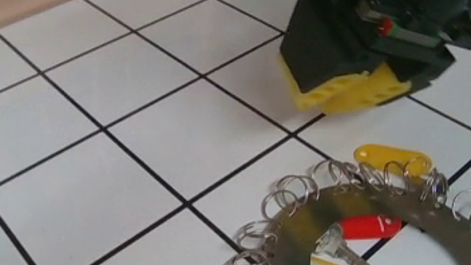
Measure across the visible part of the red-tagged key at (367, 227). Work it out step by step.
Real size ≈ 3.7 cm
Opposite edges: (341, 227), (402, 227)
Apparent size = 402 − 341 = 61 px
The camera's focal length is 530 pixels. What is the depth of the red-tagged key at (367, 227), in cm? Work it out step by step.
Depth = focal length × real size ÷ apparent size = 530 × 3.7 ÷ 61 = 32.1 cm
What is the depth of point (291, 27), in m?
0.32
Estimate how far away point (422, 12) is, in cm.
26.9
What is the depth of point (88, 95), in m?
0.43
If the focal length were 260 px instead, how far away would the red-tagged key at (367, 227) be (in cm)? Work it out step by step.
Depth = focal length × real size ÷ apparent size = 260 × 3.7 ÷ 61 = 15.8 cm
